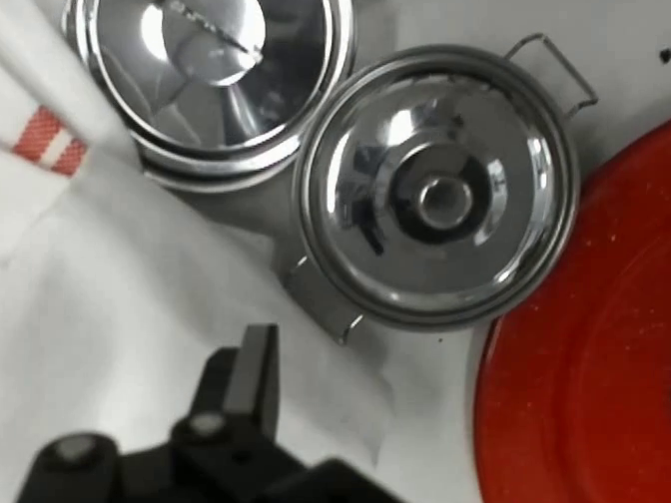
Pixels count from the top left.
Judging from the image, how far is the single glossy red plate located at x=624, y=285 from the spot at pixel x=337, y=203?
12.1 centimetres
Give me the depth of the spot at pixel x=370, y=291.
26.4 centimetres
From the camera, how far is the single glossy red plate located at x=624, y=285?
29.0 centimetres
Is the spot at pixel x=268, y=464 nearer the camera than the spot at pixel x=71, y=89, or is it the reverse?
the spot at pixel x=268, y=464
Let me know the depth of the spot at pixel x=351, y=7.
24.8 centimetres
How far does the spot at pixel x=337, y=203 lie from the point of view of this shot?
26.1 centimetres
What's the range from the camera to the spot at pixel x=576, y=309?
29.1 centimetres
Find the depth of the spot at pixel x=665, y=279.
29.0 centimetres
